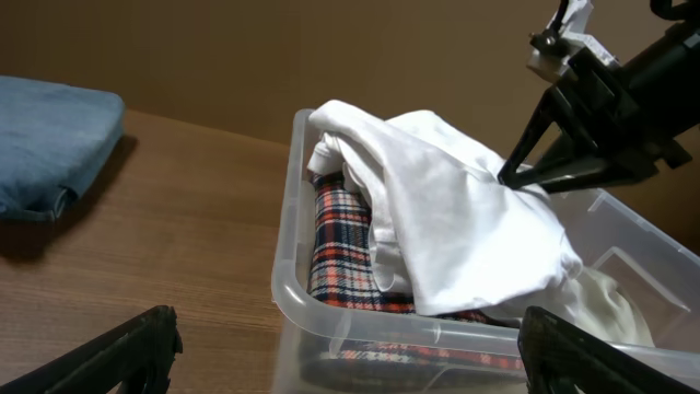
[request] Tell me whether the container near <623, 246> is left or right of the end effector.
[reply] right
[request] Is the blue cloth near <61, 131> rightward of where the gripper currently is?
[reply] no
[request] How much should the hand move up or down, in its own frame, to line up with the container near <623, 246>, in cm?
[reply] down: 14.8 cm
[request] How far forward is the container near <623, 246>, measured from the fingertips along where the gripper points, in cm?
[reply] roughly 25.6 cm
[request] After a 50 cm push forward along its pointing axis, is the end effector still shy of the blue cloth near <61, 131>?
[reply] no
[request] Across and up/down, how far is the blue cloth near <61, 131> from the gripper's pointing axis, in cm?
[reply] left: 30.1 cm, down: 2.6 cm
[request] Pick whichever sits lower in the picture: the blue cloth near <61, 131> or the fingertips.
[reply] the fingertips
